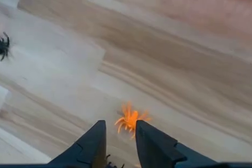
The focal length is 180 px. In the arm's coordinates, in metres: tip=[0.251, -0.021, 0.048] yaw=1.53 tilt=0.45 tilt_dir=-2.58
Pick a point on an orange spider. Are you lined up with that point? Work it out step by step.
Orange spider: pixel (129, 118)
Going straight down, the gripper lands at: (134, 117)
Error right in the picture: about -0.005 m
Error up in the picture: about -0.001 m
Picture right, in the arm's axes = (cos(yaw), sin(yaw)) = (cos(1.53), sin(1.53)) = (0.041, 0.999)
Picture up, in the arm's axes = (-sin(yaw), cos(yaw)) = (-0.999, 0.041)
Move = error right * picture right + error up * picture up = -0.005 * (0.041, 0.999) + (-0.001) * (-0.999, 0.041) = (0.001, -0.005) m
Target = tip + move = (0.251, -0.021) + (0.001, -0.005) = (0.252, -0.026) m
Length of the move = sqrt(0.001^2 + (-0.005)^2) = 0.005 m
Lined up (within 0.02 m)? 0.005 < 0.02, so yes
